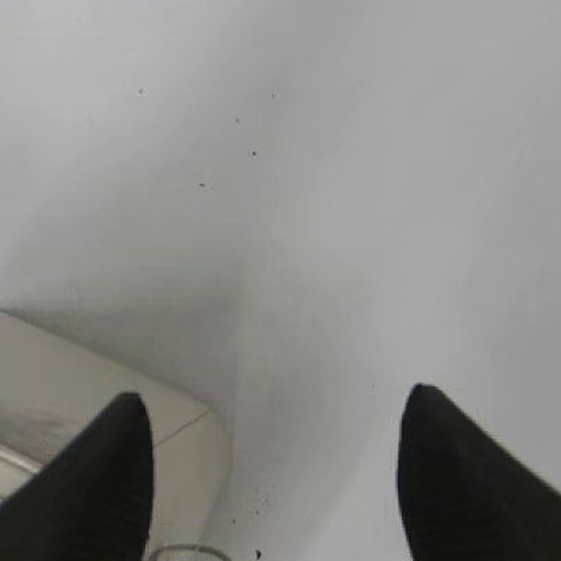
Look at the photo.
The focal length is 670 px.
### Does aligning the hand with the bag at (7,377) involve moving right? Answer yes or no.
No.

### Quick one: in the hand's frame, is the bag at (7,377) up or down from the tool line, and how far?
6.8 cm down.

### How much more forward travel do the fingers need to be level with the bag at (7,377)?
14.1 cm.

